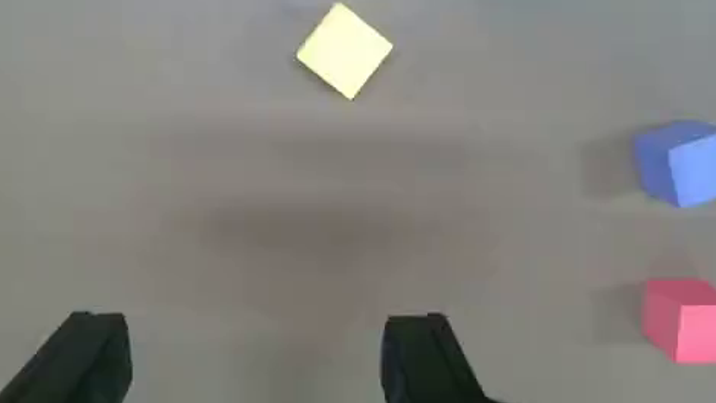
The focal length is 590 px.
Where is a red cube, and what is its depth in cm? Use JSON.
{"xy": [692, 318], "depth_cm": 56.5}
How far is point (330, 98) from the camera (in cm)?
58.6
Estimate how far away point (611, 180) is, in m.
0.601
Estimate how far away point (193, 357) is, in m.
0.641
